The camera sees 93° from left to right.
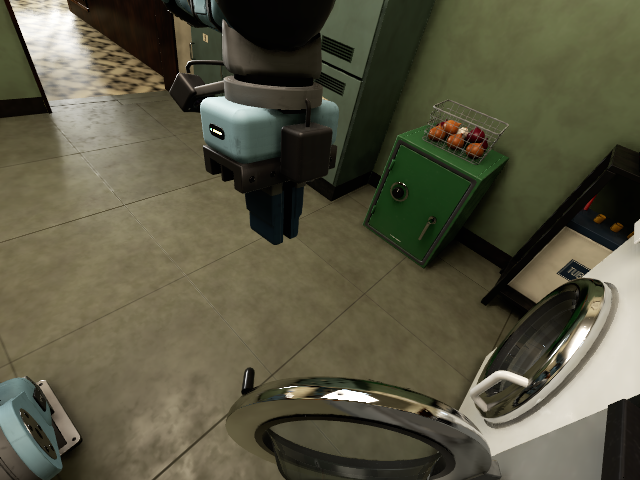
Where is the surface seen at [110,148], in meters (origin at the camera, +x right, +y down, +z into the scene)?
(-1.235, -0.539, 1.788)

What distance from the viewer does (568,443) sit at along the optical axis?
0.428 metres

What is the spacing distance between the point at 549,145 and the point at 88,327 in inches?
77.81

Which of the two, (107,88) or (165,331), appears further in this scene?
(107,88)

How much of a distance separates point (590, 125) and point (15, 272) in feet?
7.569

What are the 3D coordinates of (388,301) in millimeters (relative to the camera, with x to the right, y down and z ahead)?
(311, 280, 1379)

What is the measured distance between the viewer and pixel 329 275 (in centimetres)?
142.0

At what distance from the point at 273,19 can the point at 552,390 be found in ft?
2.506

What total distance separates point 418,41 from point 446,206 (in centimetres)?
86.4

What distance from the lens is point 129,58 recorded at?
2.893m

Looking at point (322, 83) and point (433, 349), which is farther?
point (322, 83)

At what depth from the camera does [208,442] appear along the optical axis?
86.6 cm

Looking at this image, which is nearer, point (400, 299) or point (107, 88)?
point (400, 299)

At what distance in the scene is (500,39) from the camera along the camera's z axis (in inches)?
52.20

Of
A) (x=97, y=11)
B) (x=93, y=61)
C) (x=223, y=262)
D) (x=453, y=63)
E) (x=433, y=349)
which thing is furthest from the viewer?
(x=97, y=11)

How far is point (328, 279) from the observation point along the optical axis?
4.595 ft

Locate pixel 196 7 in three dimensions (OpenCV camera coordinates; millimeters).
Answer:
(-126, -238, 311)

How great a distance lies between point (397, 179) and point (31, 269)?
155.2 cm

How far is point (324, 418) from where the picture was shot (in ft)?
1.420

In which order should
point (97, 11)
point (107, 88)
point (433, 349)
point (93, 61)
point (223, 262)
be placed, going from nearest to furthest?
point (433, 349) < point (223, 262) < point (107, 88) < point (93, 61) < point (97, 11)

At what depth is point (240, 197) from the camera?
5.595 ft

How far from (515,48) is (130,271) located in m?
1.863

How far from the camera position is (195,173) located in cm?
178.2
